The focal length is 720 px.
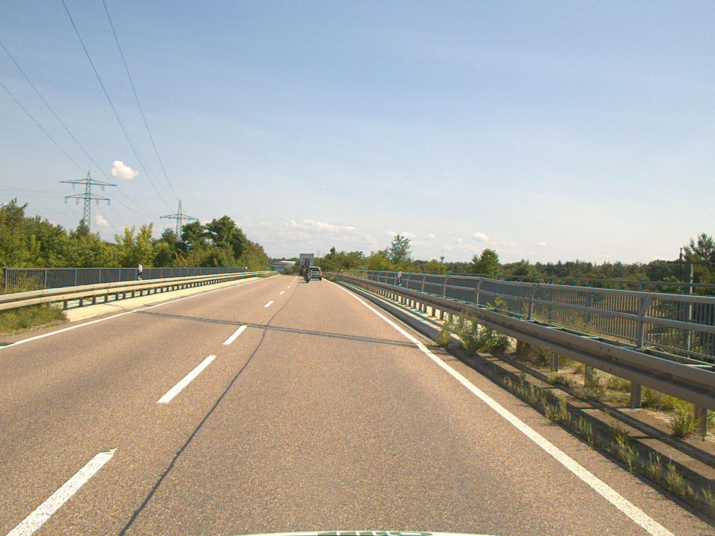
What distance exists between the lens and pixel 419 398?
8973mm

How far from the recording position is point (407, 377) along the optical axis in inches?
414

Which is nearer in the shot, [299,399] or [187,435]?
[187,435]

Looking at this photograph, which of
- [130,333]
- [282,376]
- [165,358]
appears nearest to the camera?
[282,376]

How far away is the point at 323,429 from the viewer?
7.02 metres

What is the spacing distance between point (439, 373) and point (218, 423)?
4.67 m

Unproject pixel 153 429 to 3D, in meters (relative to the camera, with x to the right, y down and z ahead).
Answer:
(-1.98, 1.50, 6.95)

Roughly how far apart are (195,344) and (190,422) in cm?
713

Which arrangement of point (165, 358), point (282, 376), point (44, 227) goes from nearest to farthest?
point (282, 376)
point (165, 358)
point (44, 227)

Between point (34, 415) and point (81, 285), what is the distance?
17.2m

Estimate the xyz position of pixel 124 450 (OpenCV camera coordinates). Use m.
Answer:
(-2.02, 1.51, 6.19)

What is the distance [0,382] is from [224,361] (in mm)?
3504

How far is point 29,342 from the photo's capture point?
1395cm

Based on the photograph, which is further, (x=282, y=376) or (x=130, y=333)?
(x=130, y=333)

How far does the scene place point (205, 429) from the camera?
694 cm

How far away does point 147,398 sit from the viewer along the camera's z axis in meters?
8.60

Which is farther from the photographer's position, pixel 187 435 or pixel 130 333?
pixel 130 333

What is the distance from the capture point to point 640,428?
698cm

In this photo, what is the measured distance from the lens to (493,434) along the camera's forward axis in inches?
274

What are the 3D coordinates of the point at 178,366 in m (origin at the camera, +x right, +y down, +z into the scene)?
(-2.82, 1.47, 11.31)

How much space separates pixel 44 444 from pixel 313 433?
242cm

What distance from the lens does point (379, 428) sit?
280 inches

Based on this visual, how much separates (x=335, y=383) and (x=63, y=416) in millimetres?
3593
